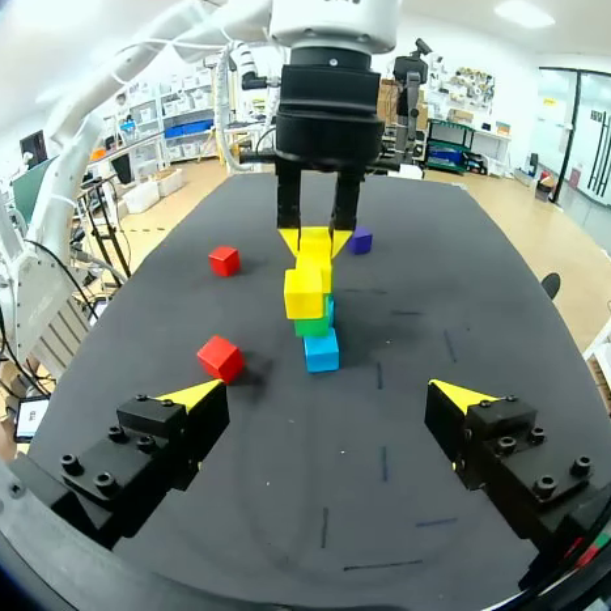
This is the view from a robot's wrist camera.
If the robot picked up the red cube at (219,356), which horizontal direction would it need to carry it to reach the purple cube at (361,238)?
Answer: right
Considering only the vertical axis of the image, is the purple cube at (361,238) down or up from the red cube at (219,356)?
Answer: up
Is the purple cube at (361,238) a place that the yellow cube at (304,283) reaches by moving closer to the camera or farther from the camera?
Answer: farther
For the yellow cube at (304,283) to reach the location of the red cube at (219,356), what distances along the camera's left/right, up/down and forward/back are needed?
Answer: left 0.081 meters; down 0.066 meters; forward 0.011 meters
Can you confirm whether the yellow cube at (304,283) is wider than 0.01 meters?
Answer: yes
